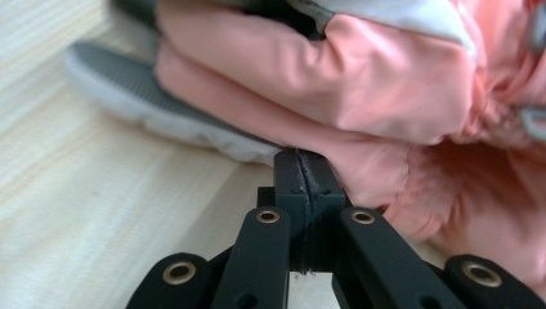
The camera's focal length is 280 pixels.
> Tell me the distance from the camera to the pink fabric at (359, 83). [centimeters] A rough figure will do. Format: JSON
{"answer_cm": 8}
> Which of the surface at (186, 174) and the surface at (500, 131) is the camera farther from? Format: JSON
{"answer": "surface at (186, 174)"}
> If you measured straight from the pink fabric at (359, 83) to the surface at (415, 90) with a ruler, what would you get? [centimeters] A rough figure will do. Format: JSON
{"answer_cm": 2}
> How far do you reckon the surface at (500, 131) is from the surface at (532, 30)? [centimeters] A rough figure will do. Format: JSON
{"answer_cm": 3}
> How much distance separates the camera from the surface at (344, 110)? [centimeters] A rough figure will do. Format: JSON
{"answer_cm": 8}
